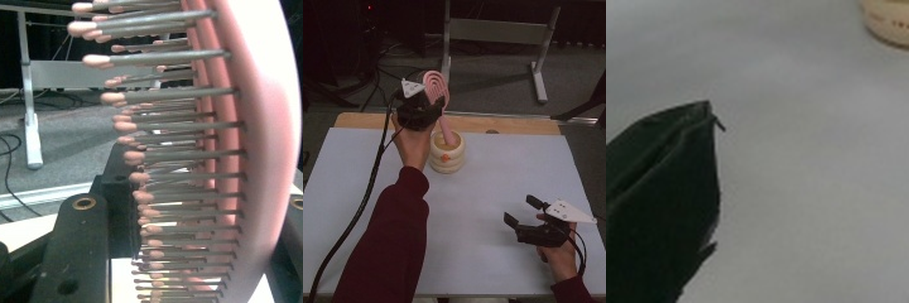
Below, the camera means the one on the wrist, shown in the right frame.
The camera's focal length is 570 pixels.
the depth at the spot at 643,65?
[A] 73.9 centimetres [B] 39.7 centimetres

B

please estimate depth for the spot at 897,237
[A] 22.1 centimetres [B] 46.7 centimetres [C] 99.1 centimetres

A

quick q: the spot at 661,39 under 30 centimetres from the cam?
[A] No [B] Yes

A

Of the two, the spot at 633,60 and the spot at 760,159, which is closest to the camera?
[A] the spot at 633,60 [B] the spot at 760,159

B

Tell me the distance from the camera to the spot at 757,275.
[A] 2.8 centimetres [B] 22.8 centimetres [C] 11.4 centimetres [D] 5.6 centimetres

B

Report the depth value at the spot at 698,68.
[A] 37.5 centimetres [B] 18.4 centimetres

A

